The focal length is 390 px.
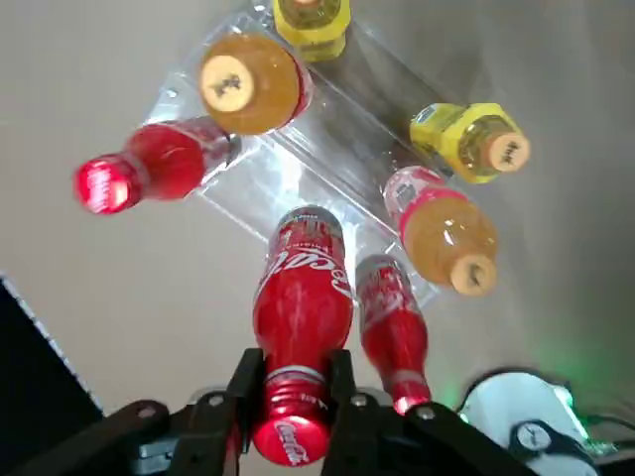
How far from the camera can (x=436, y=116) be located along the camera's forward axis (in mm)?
422

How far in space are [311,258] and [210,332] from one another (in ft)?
1.537

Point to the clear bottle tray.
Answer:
(332, 128)

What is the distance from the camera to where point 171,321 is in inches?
24.05

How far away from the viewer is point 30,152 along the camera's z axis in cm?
52.3

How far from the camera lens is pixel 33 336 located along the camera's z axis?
0.643 m

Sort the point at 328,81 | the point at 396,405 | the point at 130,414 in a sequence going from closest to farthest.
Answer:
1. the point at 130,414
2. the point at 396,405
3. the point at 328,81

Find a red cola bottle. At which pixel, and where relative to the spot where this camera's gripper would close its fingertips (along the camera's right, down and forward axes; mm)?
[304, 311], offset (2, -21, 10)

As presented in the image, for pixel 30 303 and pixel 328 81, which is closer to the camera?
pixel 328 81

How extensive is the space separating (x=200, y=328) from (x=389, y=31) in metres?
0.500

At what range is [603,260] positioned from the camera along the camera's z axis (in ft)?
1.773

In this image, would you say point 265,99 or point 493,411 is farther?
point 493,411

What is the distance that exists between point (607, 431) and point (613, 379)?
81 millimetres

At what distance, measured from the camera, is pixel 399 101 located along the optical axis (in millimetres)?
479

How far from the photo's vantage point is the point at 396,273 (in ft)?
1.158

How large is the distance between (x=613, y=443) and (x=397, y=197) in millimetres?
574

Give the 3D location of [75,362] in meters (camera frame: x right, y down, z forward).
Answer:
(-0.415, 0.203, 0.650)

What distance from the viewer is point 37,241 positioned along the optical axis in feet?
1.875

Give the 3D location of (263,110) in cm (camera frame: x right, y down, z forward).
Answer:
(-3.5, -8.3, 23.9)
